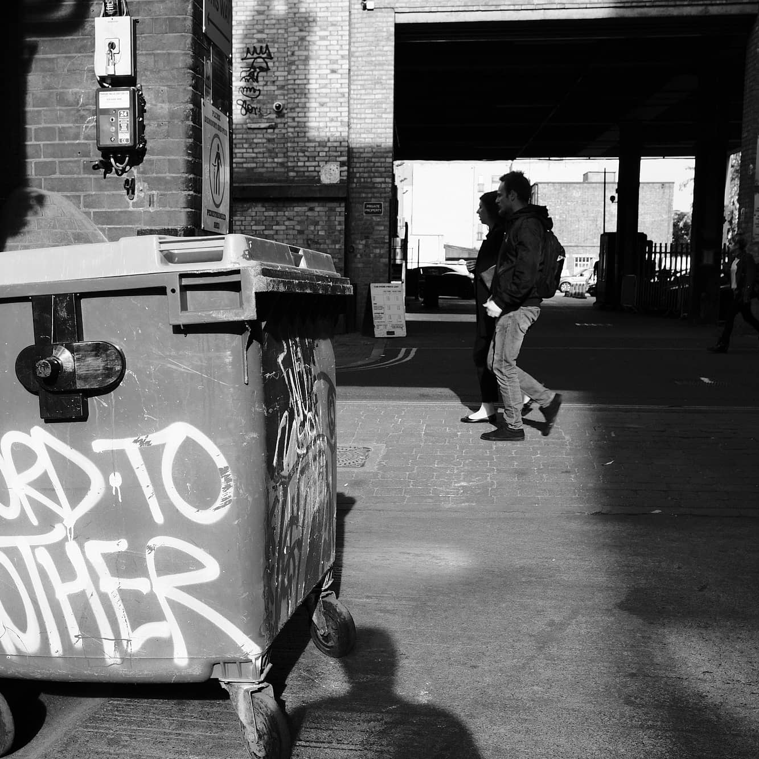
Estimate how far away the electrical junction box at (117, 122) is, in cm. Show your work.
Edges: (116, 88), (117, 149)
True size ≈ 33.0 cm
Size in pixels = √((117 - 116)² + (149 - 88)²) = 61 px
Focal length ≈ 990 px
Depth = focal length × true size / size in pixels = 990 × 33.0 / 61 = 535.6 cm
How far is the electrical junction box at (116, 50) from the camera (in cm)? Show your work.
Edges: (114, 16), (114, 76)
True size ≈ 31.8 cm
Size in pixels = 76 - 16 = 60 px
Depth = focal length × true size / size in pixels = 990 × 31.8 / 60 = 524.7 cm
